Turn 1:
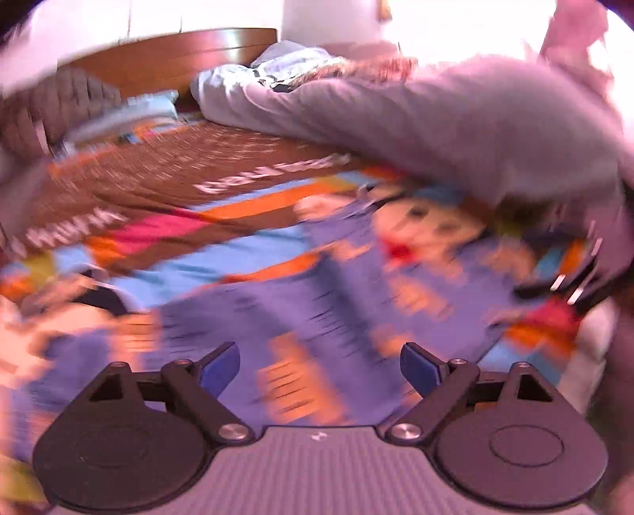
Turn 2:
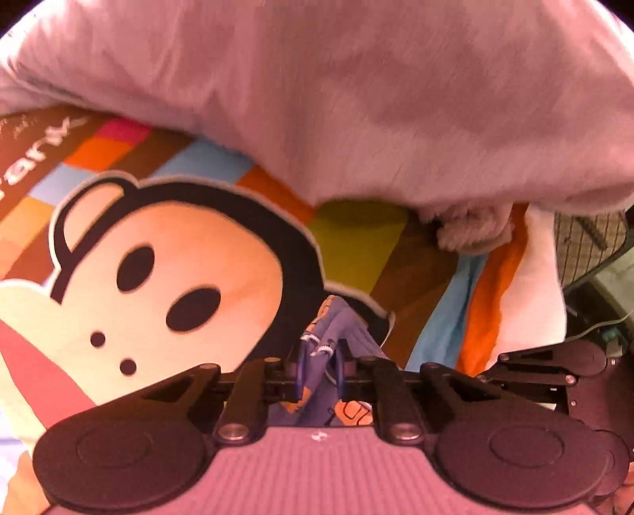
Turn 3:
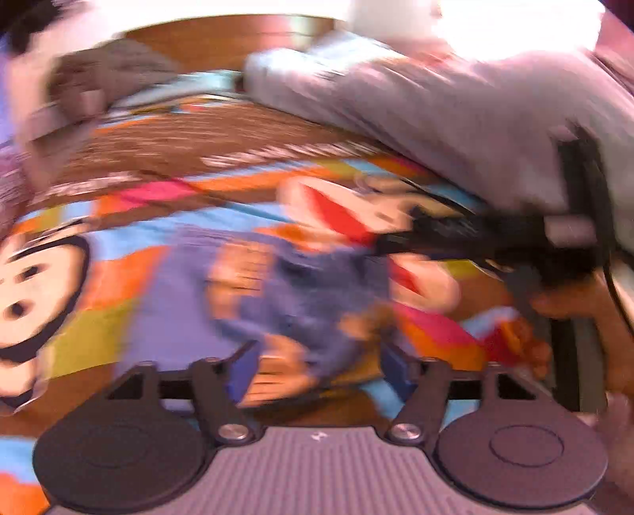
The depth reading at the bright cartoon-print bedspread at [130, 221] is 38 centimetres.
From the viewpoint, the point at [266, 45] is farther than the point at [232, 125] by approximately 60 centimetres.
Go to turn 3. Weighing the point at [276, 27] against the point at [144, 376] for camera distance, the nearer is the point at [144, 376].
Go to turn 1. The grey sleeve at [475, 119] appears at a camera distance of 42 centimetres.
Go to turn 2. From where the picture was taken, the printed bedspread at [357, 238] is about 26 centimetres away.
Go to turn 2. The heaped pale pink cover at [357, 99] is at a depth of 14 centimetres.
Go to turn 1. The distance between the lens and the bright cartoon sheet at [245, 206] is 48 centimetres.
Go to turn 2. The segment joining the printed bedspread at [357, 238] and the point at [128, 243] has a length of 21 centimetres.
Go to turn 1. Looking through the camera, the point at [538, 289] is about 30 centimetres away.
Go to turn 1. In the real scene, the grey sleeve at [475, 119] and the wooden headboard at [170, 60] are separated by 172 centimetres, point to point.
